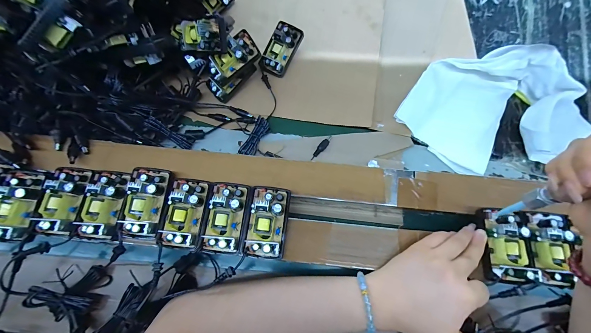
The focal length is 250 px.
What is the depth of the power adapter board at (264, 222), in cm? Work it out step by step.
Opposite edges: (271, 187), (262, 257)
Actual size ≈ 8.2 cm
Apparent size = √((271 − 262)² + (257 − 187)²) = 71 px
Depth = focal length × actual size ÷ apparent size = 250 × 8.2 ÷ 71 = 28.9 cm
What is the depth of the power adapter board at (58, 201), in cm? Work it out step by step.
Opposite edges: (72, 167), (49, 234)
Actual size ≈ 8.1 cm
Apparent size = √((72 − 49)² + (234 − 167)²) = 71 px
Depth = focal length × actual size ÷ apparent size = 250 × 8.1 ÷ 71 = 28.5 cm
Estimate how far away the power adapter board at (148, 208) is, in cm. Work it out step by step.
Opposite edges: (148, 168), (128, 241)
Actual size ≈ 8.8 cm
Apparent size = √((148 − 128)² + (241 − 168)²) = 76 px
Depth = focal length × actual size ÷ apparent size = 250 × 8.8 ÷ 76 = 28.9 cm
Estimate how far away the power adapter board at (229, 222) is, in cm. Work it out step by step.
Opposite edges: (231, 183), (219, 252)
Actual size ≈ 8.1 cm
Apparent size = √((231 − 219)² + (252 − 183)²) = 70 px
Depth = focal length × actual size ÷ apparent size = 250 × 8.1 ÷ 70 = 28.9 cm
